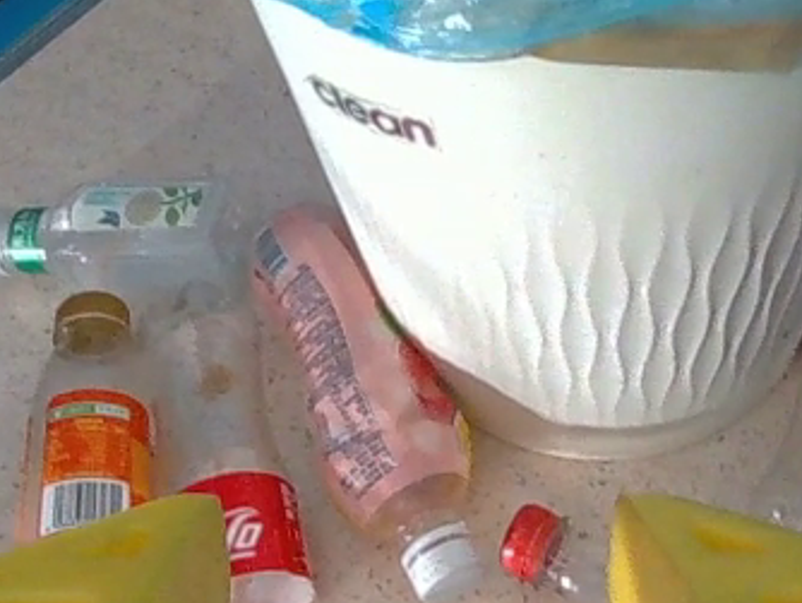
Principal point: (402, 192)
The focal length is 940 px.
What move, in inches along the camera axes (x right, y down, z forward), would bring the gripper's fingertips exactly to the red label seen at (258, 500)?
(-2.4, 3.8, 11.9)

Roughly where is the pink bottle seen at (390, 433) relative to the camera, in inches? Use x right, y down, z forward for the axes and give x, y, z.
(-0.2, 4.0, 15.6)

